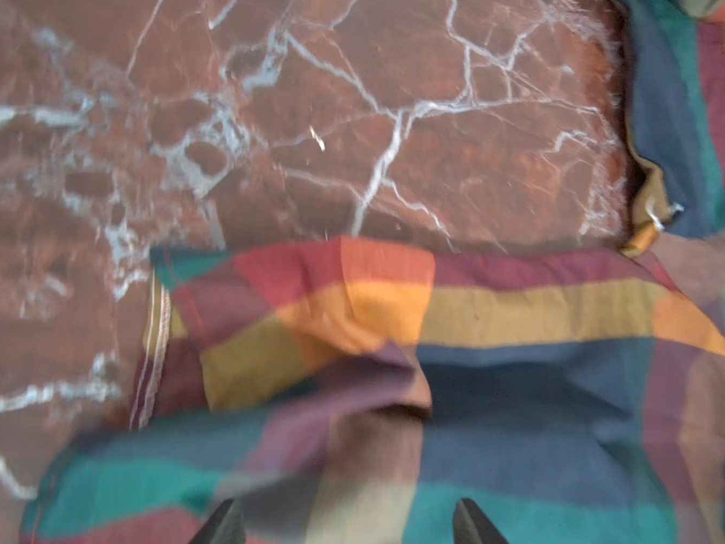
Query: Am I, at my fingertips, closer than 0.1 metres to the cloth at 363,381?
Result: yes
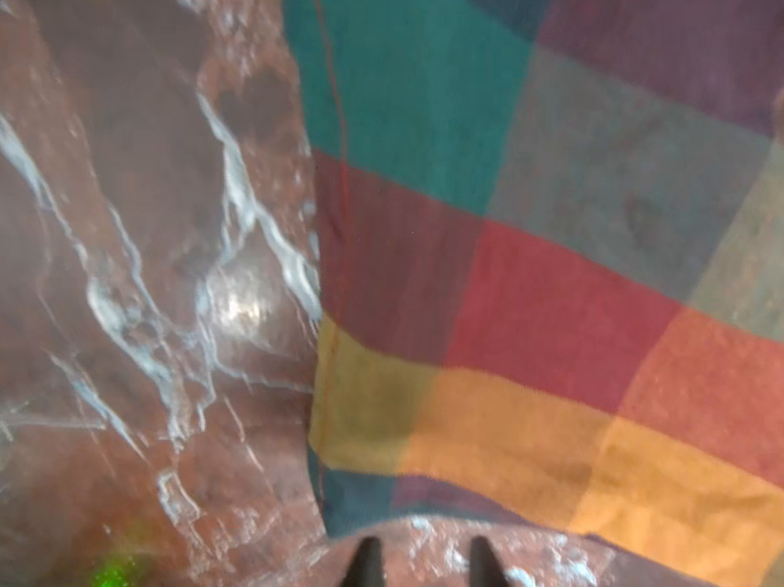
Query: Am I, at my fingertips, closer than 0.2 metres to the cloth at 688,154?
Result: yes
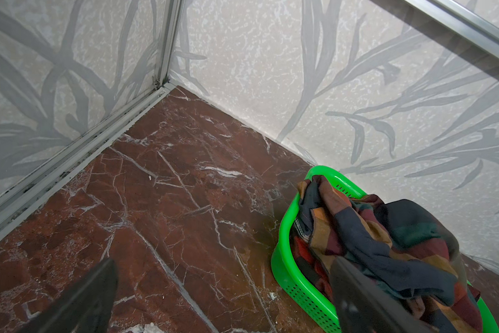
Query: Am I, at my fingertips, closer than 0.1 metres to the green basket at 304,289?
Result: no
